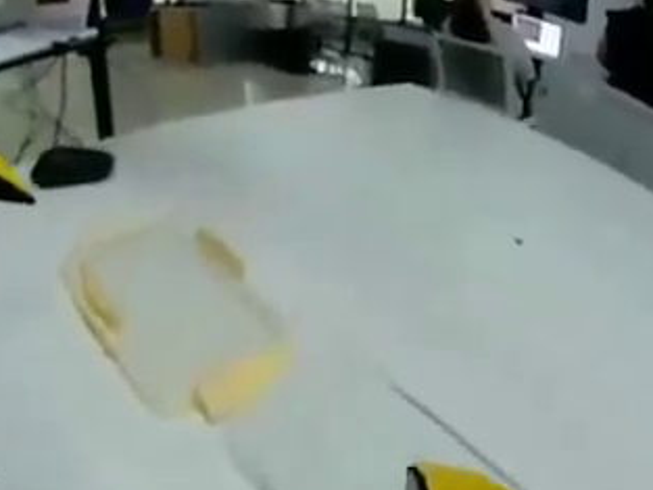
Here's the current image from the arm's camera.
The range from the camera to the black mouse near (69, 167) is 425 millimetres.
The range from the camera to the surface at (482, 80) is 1900 millimetres.
The range from the camera to the container near (174, 309) is 293 millimetres.
The range from the camera to the surface at (240, 182) is 480 millimetres.
The range from the camera to the surface at (122, 205) is 405 millimetres.
The range from the camera to the surface at (82, 395) is 218 millimetres.
Behind the surface at (228, 480), at a greater camera distance, sits the surface at (119, 1), by 4208 millimetres.
The distance from the camera to the surface at (278, 13) is 4667 millimetres.
